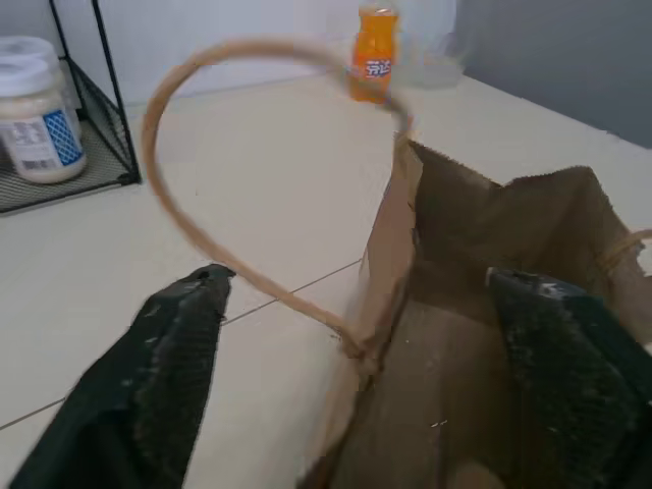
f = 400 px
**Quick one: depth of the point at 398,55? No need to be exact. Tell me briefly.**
The camera sees the point at 398,55 at a depth of 0.65 metres.

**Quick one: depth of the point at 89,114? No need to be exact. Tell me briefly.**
The camera sees the point at 89,114 at a depth of 0.47 metres.

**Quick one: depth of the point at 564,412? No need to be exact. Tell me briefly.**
The camera sees the point at 564,412 at a depth of 0.07 metres.

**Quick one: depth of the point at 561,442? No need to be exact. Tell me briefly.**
The camera sees the point at 561,442 at a depth of 0.07 metres.

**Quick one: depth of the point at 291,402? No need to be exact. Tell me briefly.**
The camera sees the point at 291,402 at a depth of 0.23 metres.

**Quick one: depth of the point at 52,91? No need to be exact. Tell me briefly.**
The camera sees the point at 52,91 at a depth of 0.36 metres.

